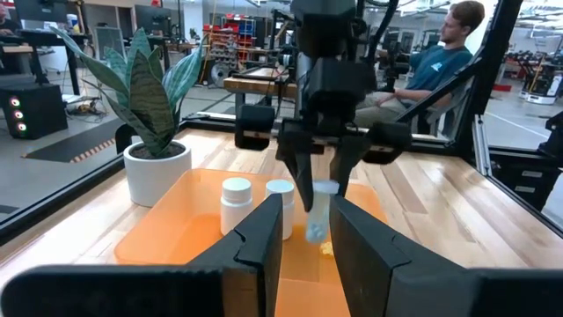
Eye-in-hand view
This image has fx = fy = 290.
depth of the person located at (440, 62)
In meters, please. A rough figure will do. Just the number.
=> 1.79
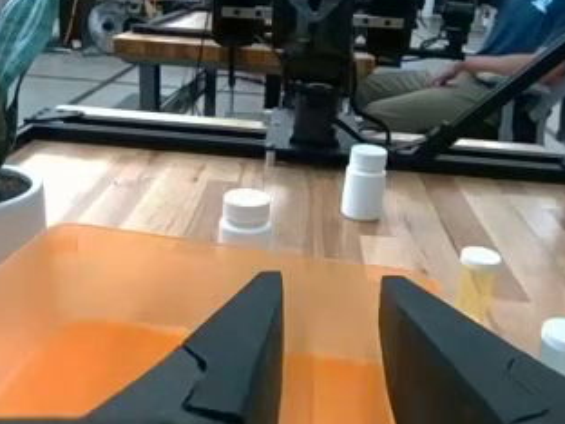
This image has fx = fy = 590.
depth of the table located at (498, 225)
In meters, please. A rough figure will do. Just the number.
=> 0.62
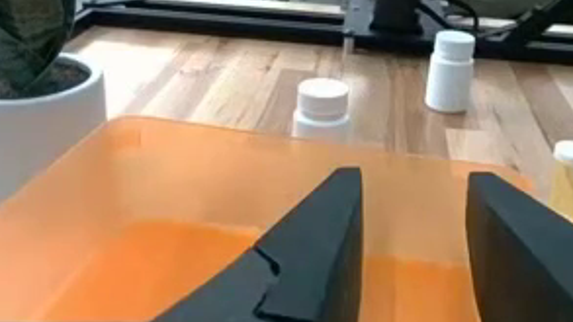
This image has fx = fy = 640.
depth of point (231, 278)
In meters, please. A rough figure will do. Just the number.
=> 0.07
